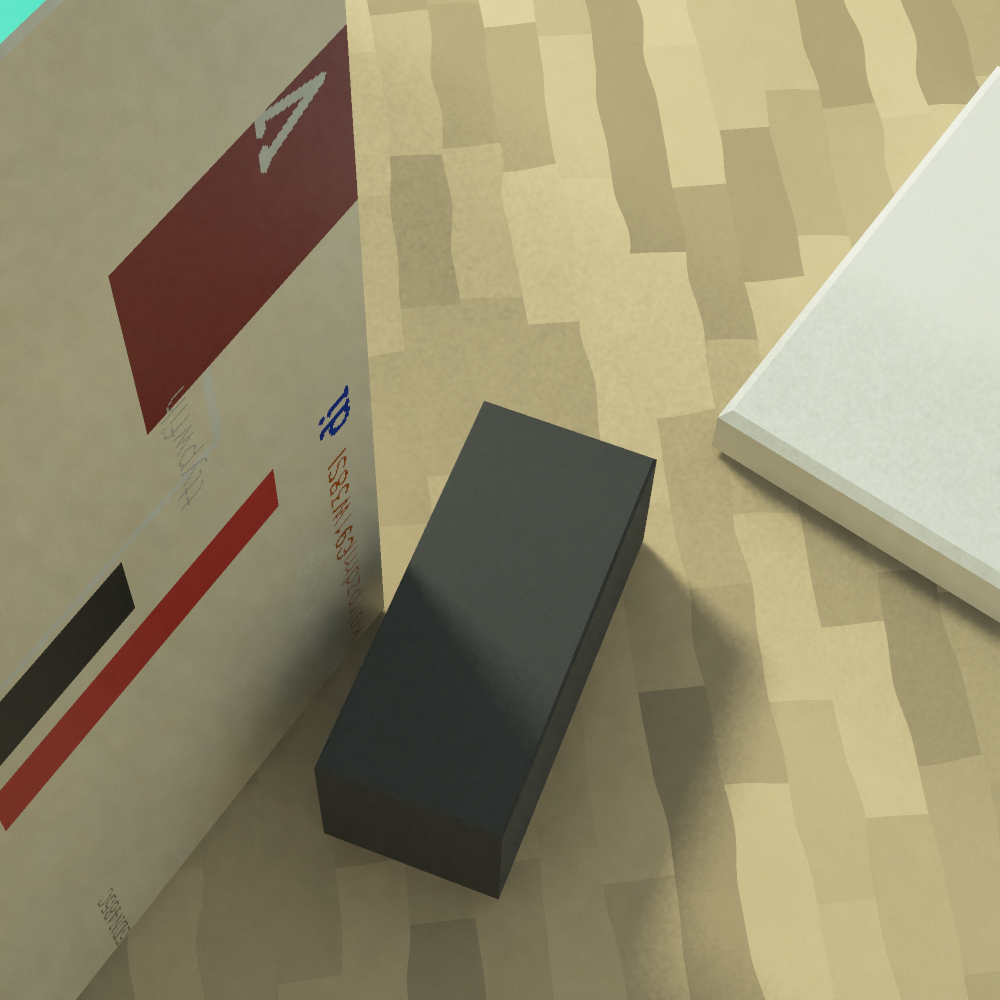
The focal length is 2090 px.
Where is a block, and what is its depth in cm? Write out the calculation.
Location: (485, 650)
Edge pixels: (396, 859), (568, 430)
Span in pixels = √((568 − 396)² + (859 − 430)²) = 462 px
Actual span ≈ 8.5 cm
Depth = focal length × actual span / span in pixels = 2090 × 8.5 / 462 = 38.5 cm
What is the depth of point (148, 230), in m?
0.245
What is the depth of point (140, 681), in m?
0.316
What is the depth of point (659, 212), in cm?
45.4
